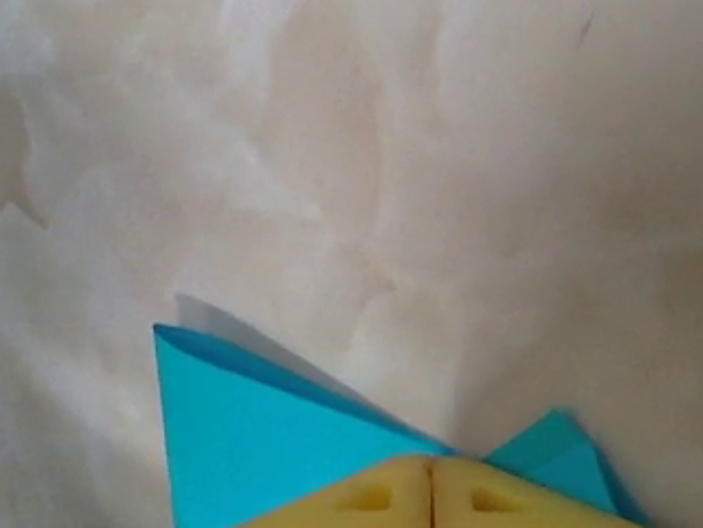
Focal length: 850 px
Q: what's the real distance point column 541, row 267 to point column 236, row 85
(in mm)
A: 51 mm.
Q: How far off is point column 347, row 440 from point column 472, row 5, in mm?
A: 54 mm.
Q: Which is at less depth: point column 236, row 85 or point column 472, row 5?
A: Point column 472, row 5.
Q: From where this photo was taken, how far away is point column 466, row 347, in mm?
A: 90 mm.
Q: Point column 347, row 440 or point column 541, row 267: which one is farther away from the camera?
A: Point column 347, row 440.
